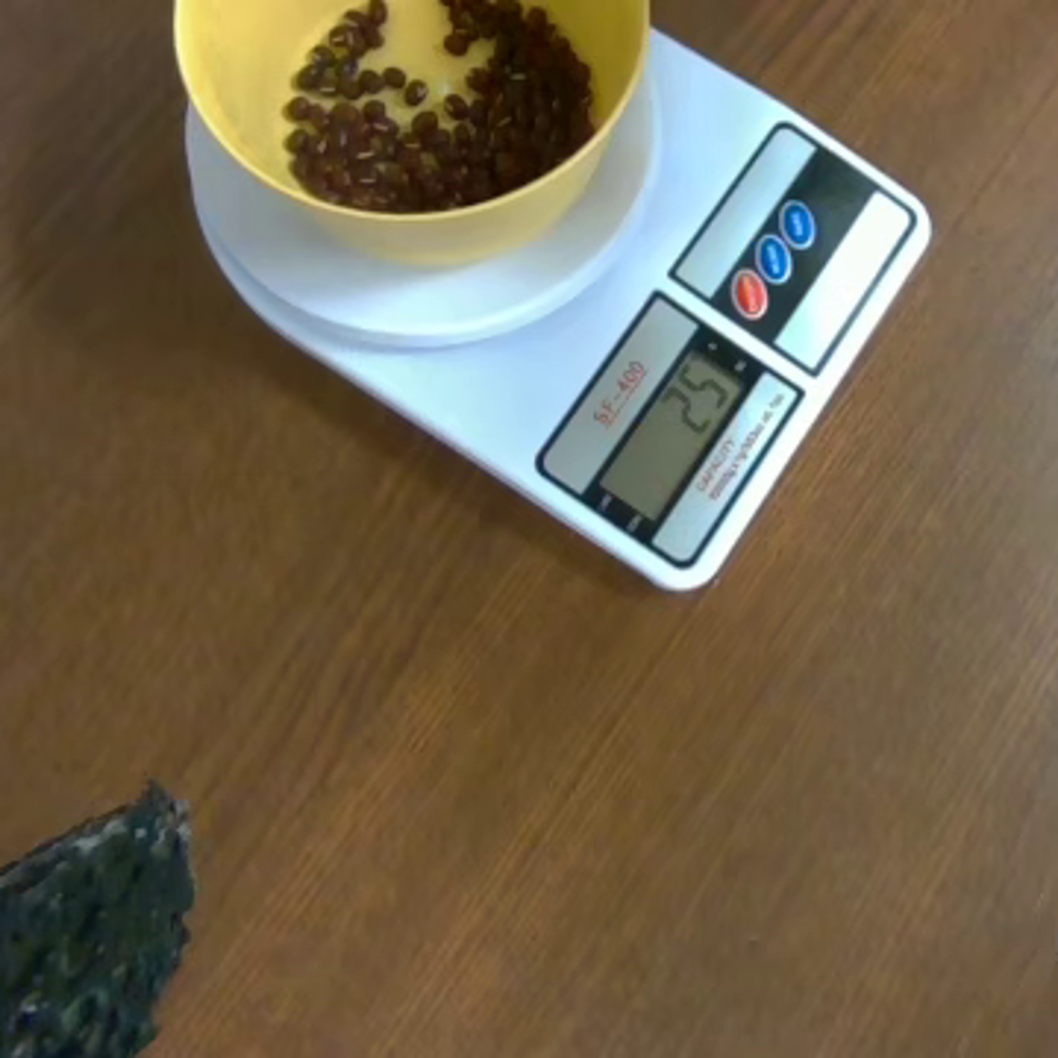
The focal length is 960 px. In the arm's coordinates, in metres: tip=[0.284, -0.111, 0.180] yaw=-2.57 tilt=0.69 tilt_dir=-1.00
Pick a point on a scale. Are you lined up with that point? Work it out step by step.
Scale: pixel (689, 442)
Going straight down, the gripper lands at: (641, 798)
Offset right in the picture ≈ 0.013 m
Offset up in the picture ≈ 0.103 m
Picture right, in the arm's axes = (cos(yaw), sin(yaw)) = (cos(-2.57), sin(-2.57)) = (-0.841, -0.541)
Picture up, in the arm's axes = (-sin(yaw), cos(yaw)) = (0.541, -0.841)
Move = offset right × picture right + offset up × picture up = 0.013 × (-0.841, -0.541) + 0.103 × (0.541, -0.841) = (0.045, -0.094) m
Target = tip + move = (0.284, -0.111) + (0.045, -0.094) = (0.329, -0.205) m
Length of the move = √(0.045² + (-0.094)²) = 0.104 m
Lined up (within 0.02 m)? 0.104 ≥ 0.02, so no
